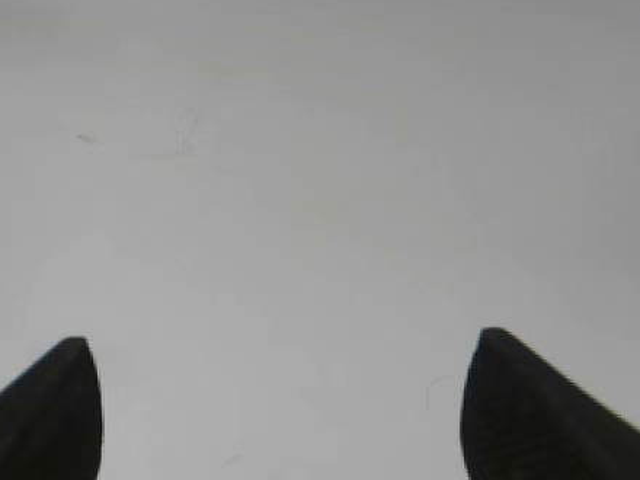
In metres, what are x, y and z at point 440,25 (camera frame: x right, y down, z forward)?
(0.088, -0.158, 0.530)

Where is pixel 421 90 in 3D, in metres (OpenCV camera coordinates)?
(0.068, -0.101, 0.486)

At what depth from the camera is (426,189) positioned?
1.421 feet

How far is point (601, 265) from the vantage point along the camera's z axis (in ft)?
1.34

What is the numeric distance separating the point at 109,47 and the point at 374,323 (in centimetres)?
27.3

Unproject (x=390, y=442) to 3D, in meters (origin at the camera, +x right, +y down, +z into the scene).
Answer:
(0.033, 0.095, 0.337)

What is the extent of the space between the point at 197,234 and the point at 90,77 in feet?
0.49

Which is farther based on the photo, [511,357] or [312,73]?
[312,73]

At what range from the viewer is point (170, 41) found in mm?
498

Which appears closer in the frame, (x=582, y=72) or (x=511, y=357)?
(x=511, y=357)

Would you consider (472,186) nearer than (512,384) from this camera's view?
No

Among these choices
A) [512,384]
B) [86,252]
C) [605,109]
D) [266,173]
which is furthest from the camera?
[605,109]

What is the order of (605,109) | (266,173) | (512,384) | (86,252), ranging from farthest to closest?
(605,109) → (266,173) → (86,252) → (512,384)

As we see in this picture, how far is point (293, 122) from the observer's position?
45.8 cm

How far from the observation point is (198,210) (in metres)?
0.41

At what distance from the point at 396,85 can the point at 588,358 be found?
219 millimetres

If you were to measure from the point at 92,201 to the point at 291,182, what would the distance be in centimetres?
11.7

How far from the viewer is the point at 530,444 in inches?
3.88

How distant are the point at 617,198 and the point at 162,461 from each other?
0.30 metres

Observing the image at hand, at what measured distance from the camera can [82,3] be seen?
51.6 centimetres

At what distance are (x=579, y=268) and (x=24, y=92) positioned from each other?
358 mm

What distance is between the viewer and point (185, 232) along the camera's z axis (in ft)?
1.31

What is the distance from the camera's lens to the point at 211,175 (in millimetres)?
427
